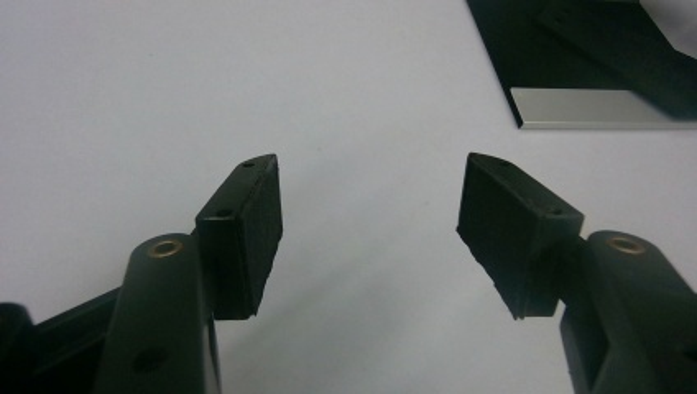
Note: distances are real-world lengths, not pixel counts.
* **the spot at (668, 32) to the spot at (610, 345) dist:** 365 mm
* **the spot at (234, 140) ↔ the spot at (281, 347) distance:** 107 mm
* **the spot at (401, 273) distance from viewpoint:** 168 mm
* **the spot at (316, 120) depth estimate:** 203 mm
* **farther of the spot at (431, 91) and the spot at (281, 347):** the spot at (431, 91)
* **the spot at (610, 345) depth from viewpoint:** 58 mm
